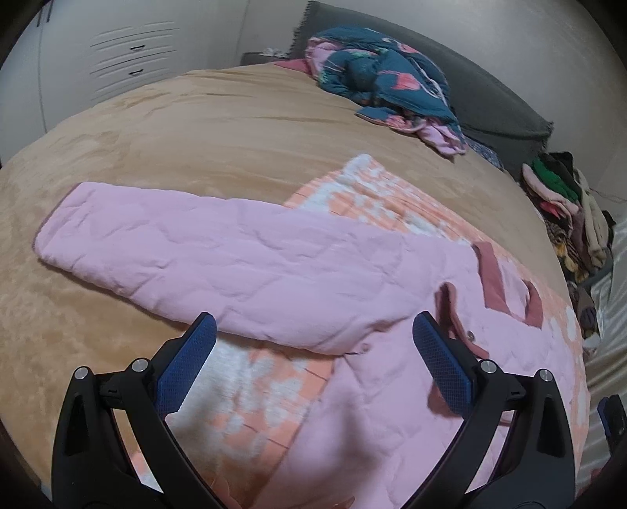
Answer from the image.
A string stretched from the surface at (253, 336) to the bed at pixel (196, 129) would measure 19 inches.
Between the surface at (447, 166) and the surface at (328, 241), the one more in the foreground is the surface at (328, 241).
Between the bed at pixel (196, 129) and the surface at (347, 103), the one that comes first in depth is the bed at pixel (196, 129).
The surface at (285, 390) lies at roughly 7 inches from the camera.
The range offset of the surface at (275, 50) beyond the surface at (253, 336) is 57 inches.
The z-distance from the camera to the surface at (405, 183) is 20 inches.
